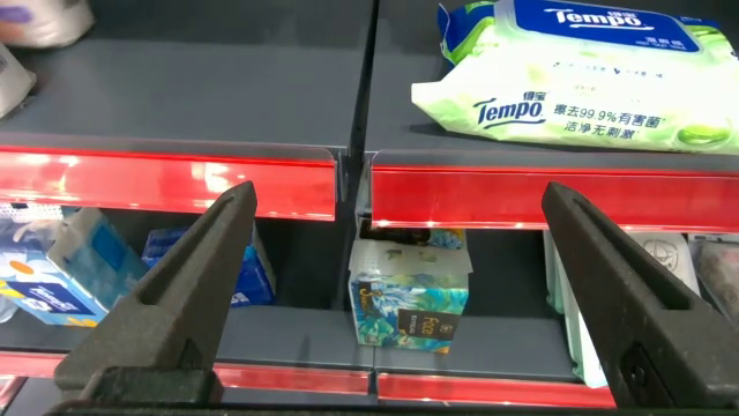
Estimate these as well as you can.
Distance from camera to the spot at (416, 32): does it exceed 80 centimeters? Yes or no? no
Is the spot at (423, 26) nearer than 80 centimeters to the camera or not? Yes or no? yes
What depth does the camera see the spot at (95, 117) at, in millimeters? 264 millimeters
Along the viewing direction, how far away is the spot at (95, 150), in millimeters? 246 millimeters
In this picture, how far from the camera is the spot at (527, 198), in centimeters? 22.9 centimeters
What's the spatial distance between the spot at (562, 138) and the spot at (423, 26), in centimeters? 18.8 centimeters
